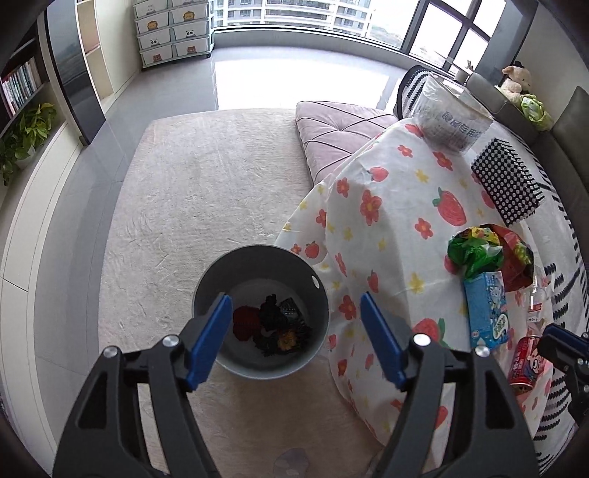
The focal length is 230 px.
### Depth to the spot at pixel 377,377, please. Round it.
The z-distance from the camera to the spot at pixel 377,377 is 0.31 m.

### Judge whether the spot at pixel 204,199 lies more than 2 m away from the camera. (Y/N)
N.

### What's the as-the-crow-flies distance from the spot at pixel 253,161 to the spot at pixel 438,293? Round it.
The real-world distance between the spot at pixel 253,161 and the spot at pixel 438,293 is approximately 0.78 m.

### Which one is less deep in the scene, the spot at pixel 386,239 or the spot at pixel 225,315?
Between the spot at pixel 225,315 and the spot at pixel 386,239, the nearer to the camera turns out to be the spot at pixel 225,315.

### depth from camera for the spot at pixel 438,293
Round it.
From the lens, the spot at pixel 438,293 is about 0.25 m away.

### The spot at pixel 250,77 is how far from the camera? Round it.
The z-distance from the camera to the spot at pixel 250,77 is 1.24 m.

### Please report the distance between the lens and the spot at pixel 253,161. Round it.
From where the picture was taken, the spot at pixel 253,161 is about 0.83 m away.

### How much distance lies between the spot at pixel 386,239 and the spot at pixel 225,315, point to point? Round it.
Going straight from the spot at pixel 386,239 to the spot at pixel 225,315 covers 0.25 m.

